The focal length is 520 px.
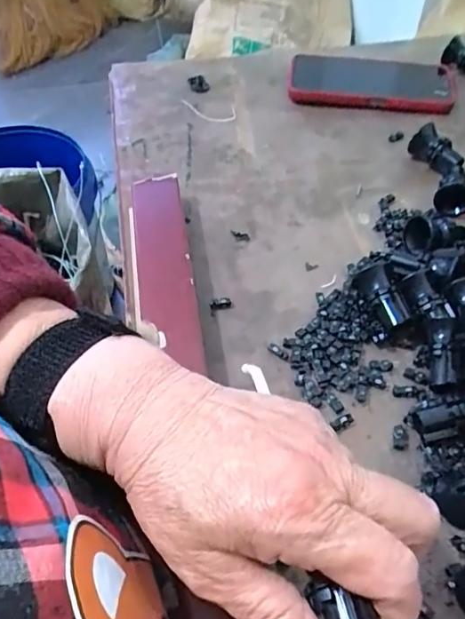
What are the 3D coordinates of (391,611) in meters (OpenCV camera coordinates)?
(0.052, 0.099, 0.166)

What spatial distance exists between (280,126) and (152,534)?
434 millimetres

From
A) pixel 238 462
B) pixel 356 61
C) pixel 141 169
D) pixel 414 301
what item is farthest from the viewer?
pixel 356 61

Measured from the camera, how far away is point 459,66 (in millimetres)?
569

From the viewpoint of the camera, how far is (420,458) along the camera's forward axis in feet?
1.005

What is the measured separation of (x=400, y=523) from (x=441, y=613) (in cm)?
12.4

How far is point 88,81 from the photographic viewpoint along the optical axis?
170.7cm

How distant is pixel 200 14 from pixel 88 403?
172.2 centimetres

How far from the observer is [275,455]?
7.04 inches

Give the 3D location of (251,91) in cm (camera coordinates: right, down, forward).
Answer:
(2.0, -23.3, 56.2)

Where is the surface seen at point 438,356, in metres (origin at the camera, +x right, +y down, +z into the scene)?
(0.132, 0.030, 0.329)

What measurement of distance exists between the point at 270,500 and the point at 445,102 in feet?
1.578

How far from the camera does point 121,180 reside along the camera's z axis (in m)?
0.461

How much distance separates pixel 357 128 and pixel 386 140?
1.27 inches

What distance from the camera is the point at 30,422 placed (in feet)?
0.686

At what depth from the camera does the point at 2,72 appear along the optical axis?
191.8cm

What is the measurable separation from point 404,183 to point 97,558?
1.341ft

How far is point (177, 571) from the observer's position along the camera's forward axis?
182 mm

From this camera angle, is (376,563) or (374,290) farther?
(374,290)

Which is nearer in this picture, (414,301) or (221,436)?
(221,436)

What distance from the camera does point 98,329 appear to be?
220mm

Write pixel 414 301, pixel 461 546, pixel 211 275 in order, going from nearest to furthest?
pixel 461 546 → pixel 414 301 → pixel 211 275

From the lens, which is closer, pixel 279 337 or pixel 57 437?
pixel 57 437
